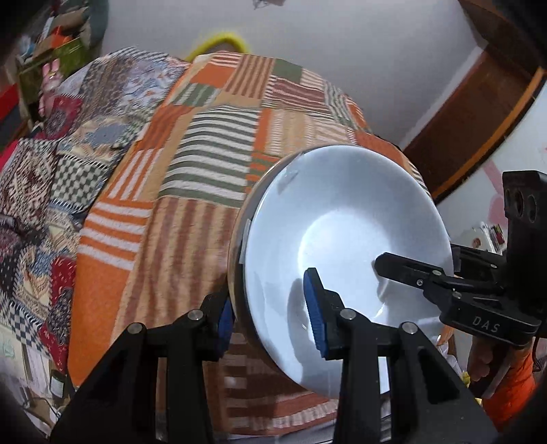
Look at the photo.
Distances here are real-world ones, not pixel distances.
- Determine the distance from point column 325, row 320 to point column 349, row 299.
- Taking depth into account, point column 325, row 320 and point column 349, row 299 are 6.5 centimeters apart.
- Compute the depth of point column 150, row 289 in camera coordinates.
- From where the picture was taken, point column 150, row 289 is about 18.3 centimeters away.
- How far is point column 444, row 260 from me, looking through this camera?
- Seen from the camera, point column 444, row 260 lies at a depth of 11.6 centimeters.
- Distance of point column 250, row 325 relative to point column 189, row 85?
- Point column 189, row 85 and point column 250, row 325 sit about 60.0 centimeters from each other.
